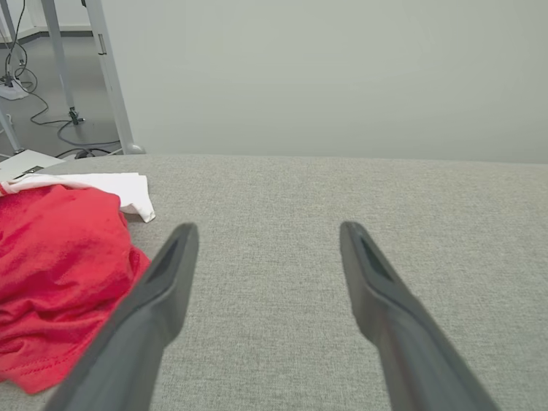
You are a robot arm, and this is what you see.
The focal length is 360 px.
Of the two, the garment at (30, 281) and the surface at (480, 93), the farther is the surface at (480, 93).
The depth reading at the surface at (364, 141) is 62.5 centimeters.
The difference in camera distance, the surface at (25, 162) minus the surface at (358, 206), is 41.6 centimeters.
